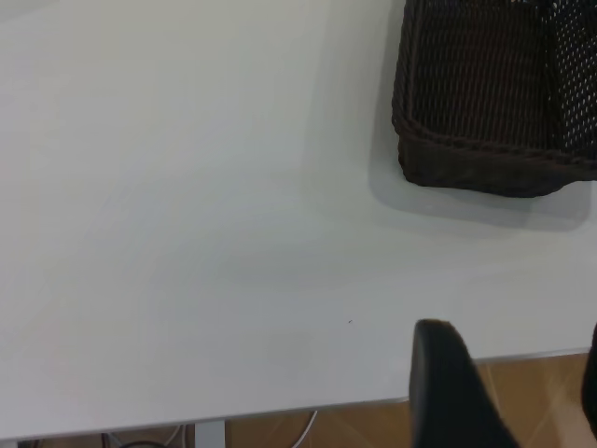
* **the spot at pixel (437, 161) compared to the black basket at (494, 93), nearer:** The spot at pixel (437, 161)
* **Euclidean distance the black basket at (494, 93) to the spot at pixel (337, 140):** 0.165 meters
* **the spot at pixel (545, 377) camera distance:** 1.325 meters
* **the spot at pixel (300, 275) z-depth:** 0.501 meters
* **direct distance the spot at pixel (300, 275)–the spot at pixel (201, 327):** 0.096 meters
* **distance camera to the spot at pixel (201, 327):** 0.481 meters
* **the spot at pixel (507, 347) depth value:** 0.472 meters
